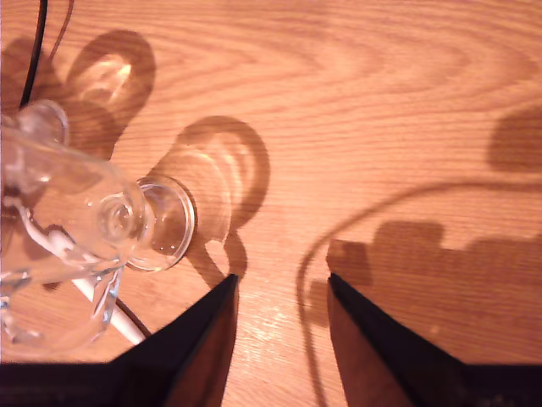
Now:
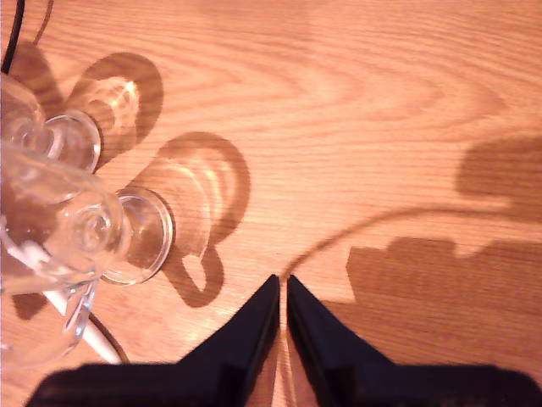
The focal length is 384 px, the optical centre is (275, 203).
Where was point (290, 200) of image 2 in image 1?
[311, 181]
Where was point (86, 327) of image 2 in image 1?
[114, 313]
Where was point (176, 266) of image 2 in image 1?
[200, 252]
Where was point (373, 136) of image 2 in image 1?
[395, 110]
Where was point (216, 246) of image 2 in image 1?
[238, 230]
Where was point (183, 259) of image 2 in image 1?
[206, 245]
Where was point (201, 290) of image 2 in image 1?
[226, 275]
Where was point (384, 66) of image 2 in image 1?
[406, 35]
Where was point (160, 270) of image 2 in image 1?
[184, 257]
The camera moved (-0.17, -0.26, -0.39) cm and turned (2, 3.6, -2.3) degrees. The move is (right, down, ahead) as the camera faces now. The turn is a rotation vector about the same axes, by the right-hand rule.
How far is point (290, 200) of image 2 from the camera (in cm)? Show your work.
In image 1: (311, 181)
Lens distortion: small
Without the rotation = (311, 181) rotated by (-2, -3.6, 2.3) degrees = (287, 195)
Parallax in y = 195 - 200 = -5 px, too small to triangulate
Estimated depth ≈ 20.2 cm
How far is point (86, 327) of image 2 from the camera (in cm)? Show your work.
In image 1: (114, 313)
Lens distortion: small
Without the rotation = (114, 313) rotated by (-2, -3.6, 2.3) degrees = (78, 324)
Parallax in x = 78 - 86 = -8 px, too small to triangulate
Estimated depth ≈ 21.4 cm
